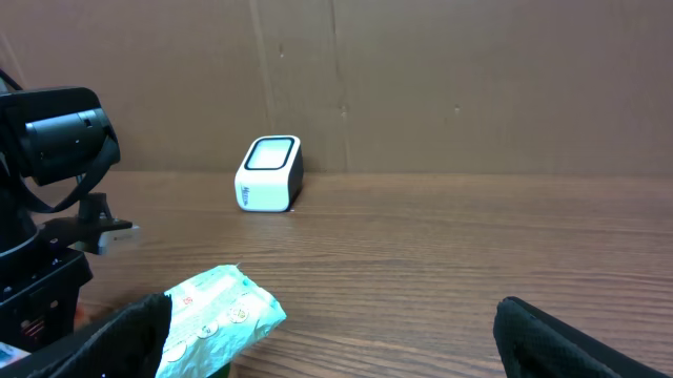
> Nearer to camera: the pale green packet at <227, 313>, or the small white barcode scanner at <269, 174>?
The pale green packet, I think.
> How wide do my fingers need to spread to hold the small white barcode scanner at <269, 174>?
About 10.7 centimeters.
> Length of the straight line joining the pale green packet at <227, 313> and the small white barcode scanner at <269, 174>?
~32.1 centimeters
